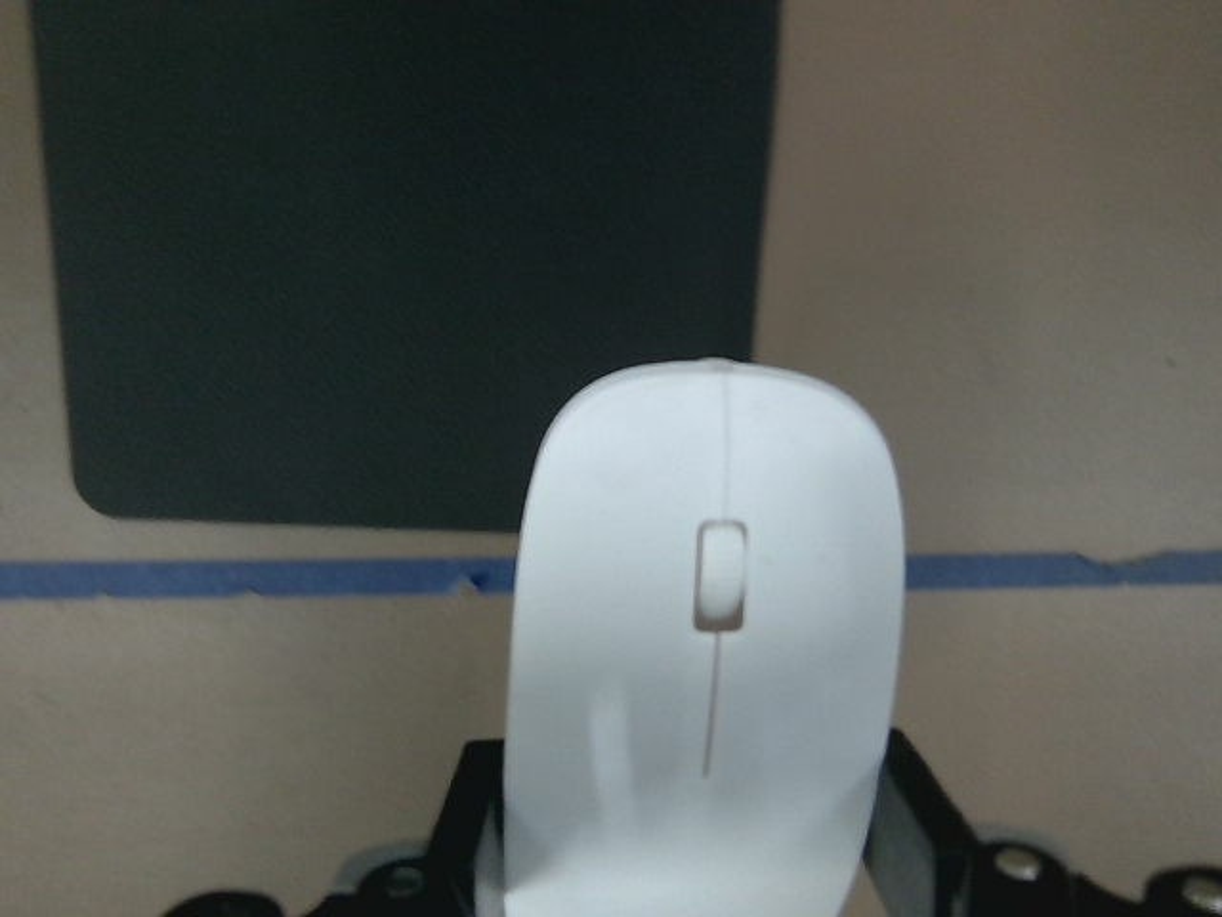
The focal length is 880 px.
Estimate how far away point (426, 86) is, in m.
0.19
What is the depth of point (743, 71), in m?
0.20
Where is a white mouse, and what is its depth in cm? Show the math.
Pixel: (711, 597)
Edge pixels: (514, 632), (895, 656)
Size in pixels = sqrt((895 - 514)^2 + (656 - 632)^2) = 382 px
True size ≈ 5.9 cm
Depth = focal length * true size / size in pixels = 880 * 5.9 / 382 = 13.6 cm
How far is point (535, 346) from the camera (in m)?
0.21
